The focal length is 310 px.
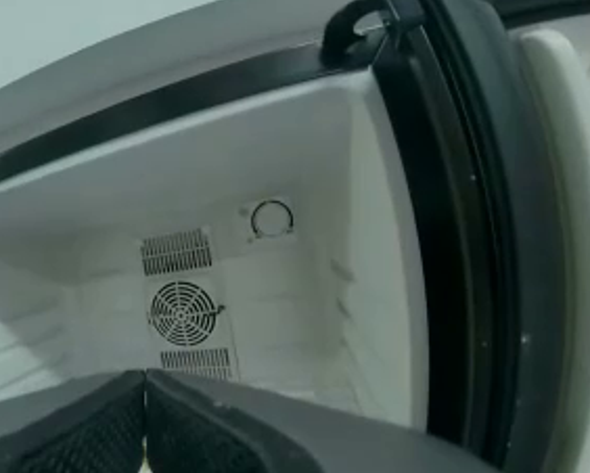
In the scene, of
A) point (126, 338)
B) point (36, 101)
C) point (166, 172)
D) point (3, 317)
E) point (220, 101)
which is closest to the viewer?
point (220, 101)

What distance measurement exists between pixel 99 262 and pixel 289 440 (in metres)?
0.37

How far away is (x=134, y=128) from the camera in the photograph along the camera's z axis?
0.15 m

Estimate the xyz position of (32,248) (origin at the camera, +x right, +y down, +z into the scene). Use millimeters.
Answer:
(-307, 18, 288)

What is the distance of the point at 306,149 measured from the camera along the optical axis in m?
0.21

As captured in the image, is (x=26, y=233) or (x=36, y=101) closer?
(x=26, y=233)

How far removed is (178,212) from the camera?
354 mm

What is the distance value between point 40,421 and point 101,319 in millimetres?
359

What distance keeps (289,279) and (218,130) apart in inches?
8.90

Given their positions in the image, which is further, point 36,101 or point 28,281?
point 36,101

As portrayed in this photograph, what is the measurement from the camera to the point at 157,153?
0.17 meters

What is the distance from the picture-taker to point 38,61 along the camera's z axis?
0.33 metres

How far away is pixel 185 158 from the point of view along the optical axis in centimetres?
18.5

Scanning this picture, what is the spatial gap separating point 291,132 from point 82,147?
0.405ft

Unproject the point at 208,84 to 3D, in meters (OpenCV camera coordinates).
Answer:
(-0.040, -0.079, 0.151)

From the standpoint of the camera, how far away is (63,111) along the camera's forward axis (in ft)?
1.53

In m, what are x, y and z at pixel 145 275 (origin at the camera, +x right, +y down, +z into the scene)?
(-0.177, 0.050, 0.354)

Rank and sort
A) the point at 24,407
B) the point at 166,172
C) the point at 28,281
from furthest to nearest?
1. the point at 28,281
2. the point at 166,172
3. the point at 24,407

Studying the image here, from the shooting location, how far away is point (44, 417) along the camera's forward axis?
0.06m

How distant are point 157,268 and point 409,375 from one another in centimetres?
29.3

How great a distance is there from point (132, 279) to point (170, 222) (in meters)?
0.09

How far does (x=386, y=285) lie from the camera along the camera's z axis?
0.19 m

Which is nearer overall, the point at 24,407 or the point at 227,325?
the point at 24,407
